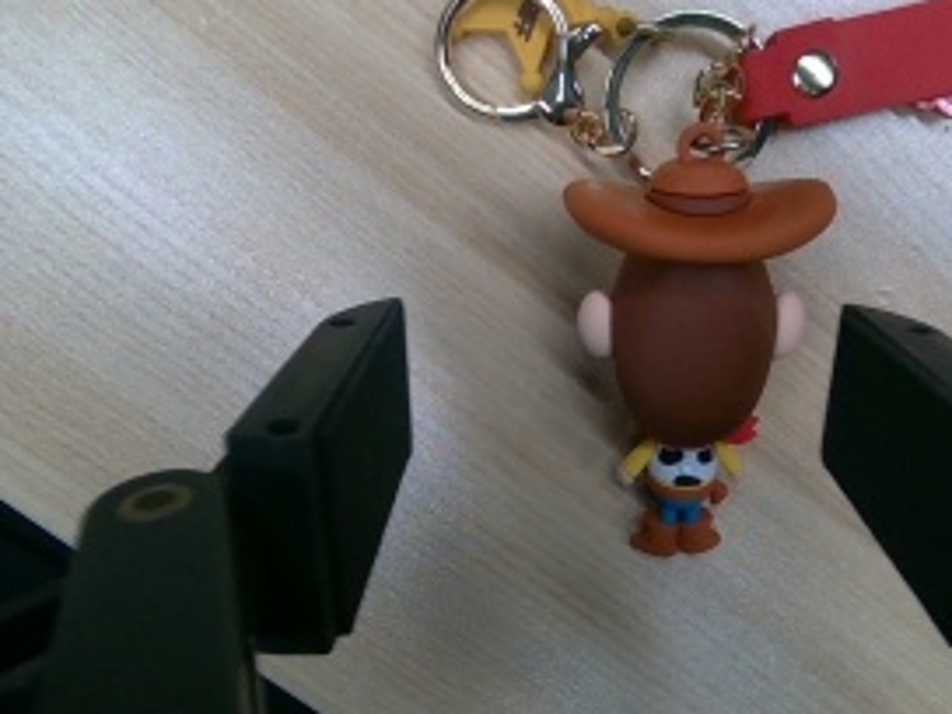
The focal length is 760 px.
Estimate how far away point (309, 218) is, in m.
0.136
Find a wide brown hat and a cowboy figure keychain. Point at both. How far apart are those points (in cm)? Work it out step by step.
Wide brown hat: at (701, 218), depth ~ 11.2 cm
Cowboy figure keychain: at (694, 323), depth ~ 11.6 cm
Gap in the image plane ~ 1.5 cm
Depth gap = 11.6 - 11.2 = 0.4 cm
Total distance = sqrt(gap in the image plane**2 + depth gap**2) = sqrt(1.5**2 + 0.4**2) = 1.6 cm
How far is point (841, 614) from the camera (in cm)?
14.8
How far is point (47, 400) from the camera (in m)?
0.140
